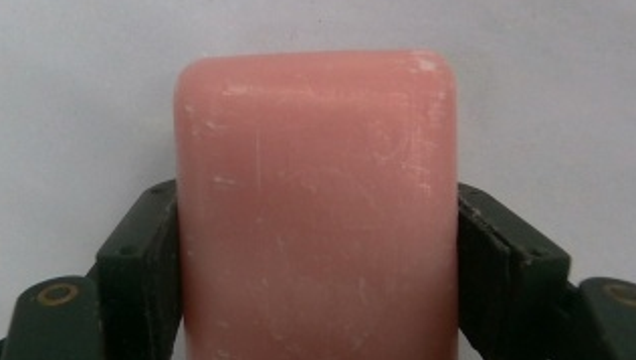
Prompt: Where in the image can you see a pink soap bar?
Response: x=320, y=249

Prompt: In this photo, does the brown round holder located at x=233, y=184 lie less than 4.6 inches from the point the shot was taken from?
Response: not in the image

